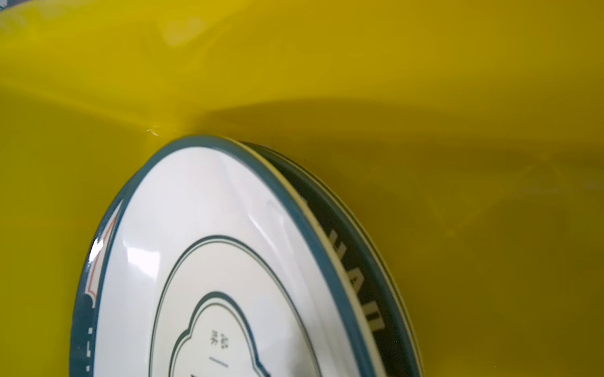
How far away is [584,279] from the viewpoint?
0.323 feet

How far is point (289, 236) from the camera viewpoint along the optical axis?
89mm

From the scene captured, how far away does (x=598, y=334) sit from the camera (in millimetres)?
95

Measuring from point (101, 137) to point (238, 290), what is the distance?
140 mm

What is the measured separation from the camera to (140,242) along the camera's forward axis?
0.168 m

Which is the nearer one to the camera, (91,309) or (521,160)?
(521,160)

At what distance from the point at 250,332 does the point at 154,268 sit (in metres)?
0.071

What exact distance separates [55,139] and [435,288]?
200 millimetres

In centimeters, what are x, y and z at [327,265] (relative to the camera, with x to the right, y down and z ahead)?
(0.6, 1.7, 7.8)

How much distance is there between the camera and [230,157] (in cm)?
11.2

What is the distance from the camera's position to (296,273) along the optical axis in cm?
8.9

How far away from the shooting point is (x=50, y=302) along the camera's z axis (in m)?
0.195

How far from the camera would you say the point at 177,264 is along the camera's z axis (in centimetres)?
15.2

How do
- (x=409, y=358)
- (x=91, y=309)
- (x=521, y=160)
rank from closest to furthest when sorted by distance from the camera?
(x=409, y=358) → (x=521, y=160) → (x=91, y=309)

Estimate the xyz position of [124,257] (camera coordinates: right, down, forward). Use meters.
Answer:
(-0.089, 0.033, 0.176)

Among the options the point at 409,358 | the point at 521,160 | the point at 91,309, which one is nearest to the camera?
the point at 409,358

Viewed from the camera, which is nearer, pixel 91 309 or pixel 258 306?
pixel 258 306

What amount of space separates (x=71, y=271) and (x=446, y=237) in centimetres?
20.3

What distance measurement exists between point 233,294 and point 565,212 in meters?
0.114

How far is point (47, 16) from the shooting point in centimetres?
10.3

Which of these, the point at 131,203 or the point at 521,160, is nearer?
the point at 521,160

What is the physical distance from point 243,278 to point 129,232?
8.4 centimetres

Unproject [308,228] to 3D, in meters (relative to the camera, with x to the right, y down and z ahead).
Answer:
(0.002, 0.010, 0.084)
